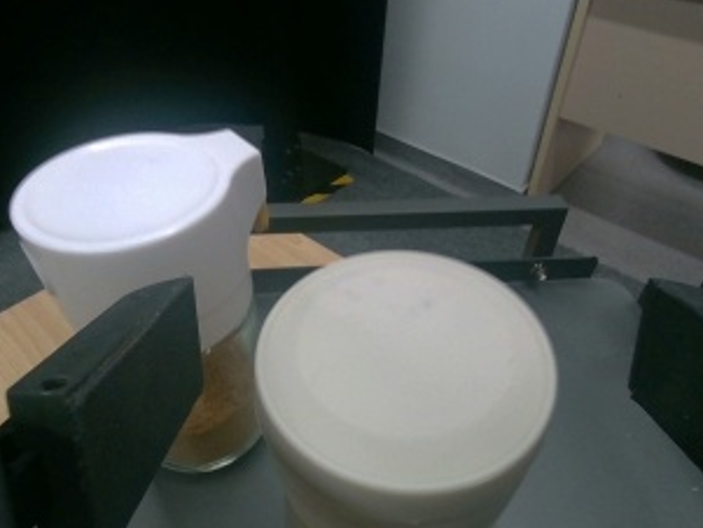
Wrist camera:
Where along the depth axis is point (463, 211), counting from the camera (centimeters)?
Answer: Roughly 28.3 cm.
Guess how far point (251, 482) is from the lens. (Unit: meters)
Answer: That's 0.221 m.
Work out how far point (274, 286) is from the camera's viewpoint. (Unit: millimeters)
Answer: About 303 mm from the camera.
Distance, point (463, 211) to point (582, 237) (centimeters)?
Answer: Around 139.0 cm, point to point.
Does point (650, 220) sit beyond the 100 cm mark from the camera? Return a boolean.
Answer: True
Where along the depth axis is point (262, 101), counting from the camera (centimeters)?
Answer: Approximately 150.3 cm.
